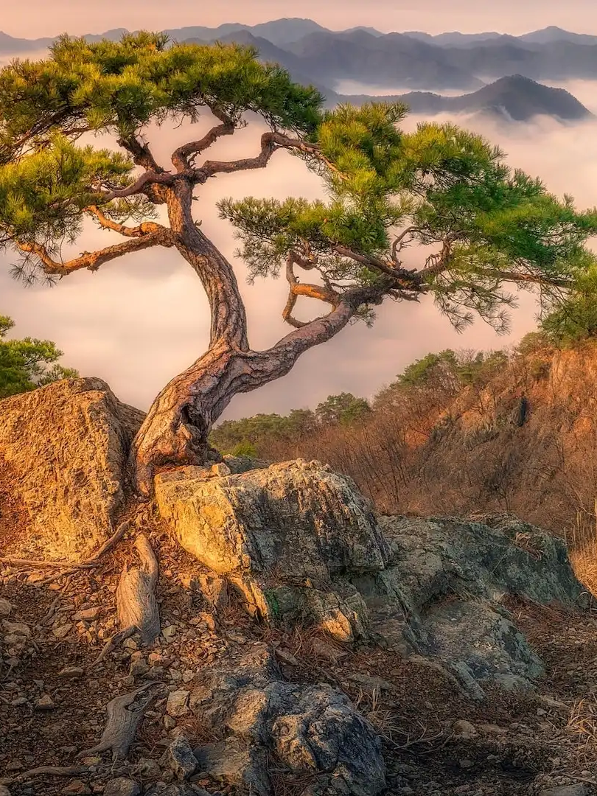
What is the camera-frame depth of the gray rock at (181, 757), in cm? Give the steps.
Edges: (171, 740), (190, 776)
Actual size across the view ≈ 17.2 cm
Apparent size = √((190 - 171)² + (776 - 740)²) = 41 px
Focal length ≈ 930 px
Distance = focal length · actual size / apparent size = 930 · 17.2 / 41 = 390.1 cm
